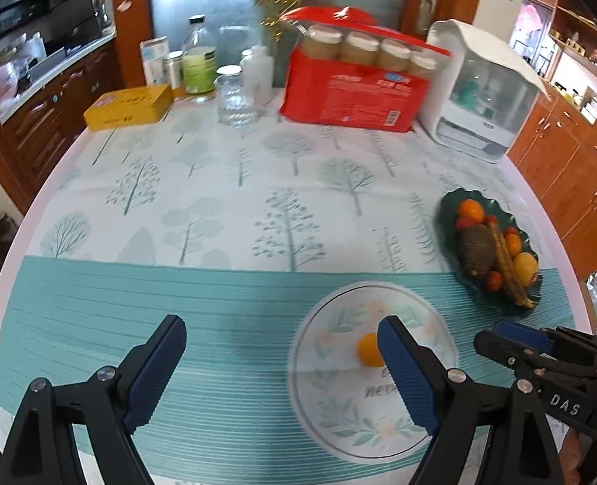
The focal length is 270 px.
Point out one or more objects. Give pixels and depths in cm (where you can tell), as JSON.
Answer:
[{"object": "dark green plate", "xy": [449, 230], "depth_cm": 34.8}, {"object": "yellow box", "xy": [129, 107], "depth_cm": 40.7}, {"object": "white flowered plate", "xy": [324, 388], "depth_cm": 23.3}, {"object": "white lidded appliance", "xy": [482, 99], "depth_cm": 43.0}, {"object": "glass jar", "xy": [237, 99]}]

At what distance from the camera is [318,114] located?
467 mm

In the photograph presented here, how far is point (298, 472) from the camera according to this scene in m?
0.179

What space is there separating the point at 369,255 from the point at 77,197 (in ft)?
1.470

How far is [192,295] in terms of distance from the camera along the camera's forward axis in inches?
10.51

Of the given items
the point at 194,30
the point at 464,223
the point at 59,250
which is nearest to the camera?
the point at 59,250

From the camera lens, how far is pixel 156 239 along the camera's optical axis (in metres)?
0.299

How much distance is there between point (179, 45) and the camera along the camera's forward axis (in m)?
0.468

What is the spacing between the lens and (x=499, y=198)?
463 millimetres

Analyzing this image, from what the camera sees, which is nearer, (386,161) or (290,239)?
(290,239)

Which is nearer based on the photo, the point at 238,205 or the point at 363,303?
the point at 363,303

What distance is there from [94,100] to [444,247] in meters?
2.003

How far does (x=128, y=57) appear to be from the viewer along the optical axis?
17.29 inches

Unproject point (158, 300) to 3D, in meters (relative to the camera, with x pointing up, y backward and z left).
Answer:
(-0.062, -0.256, 0.149)

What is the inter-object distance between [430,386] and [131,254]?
32.5cm

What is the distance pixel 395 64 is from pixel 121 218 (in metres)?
0.511

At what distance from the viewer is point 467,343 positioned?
0.275m

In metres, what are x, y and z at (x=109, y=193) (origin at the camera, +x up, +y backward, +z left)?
(0.076, -0.329, 0.283)
